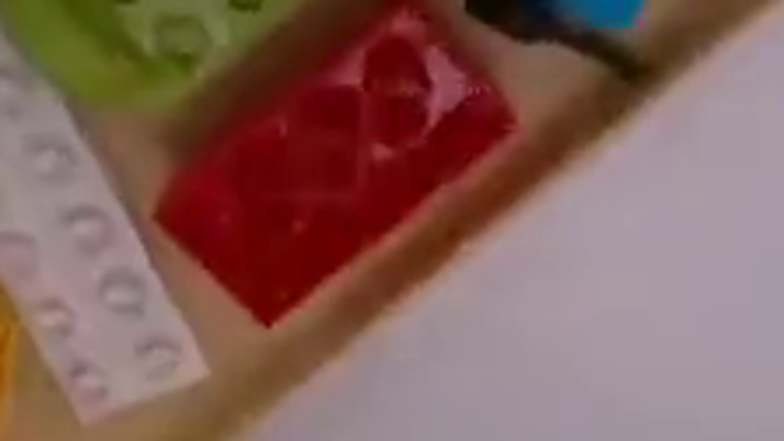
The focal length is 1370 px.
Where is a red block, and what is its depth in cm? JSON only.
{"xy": [365, 138], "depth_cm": 25.2}
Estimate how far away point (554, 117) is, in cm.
26.7
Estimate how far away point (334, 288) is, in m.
0.28
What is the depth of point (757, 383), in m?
0.29
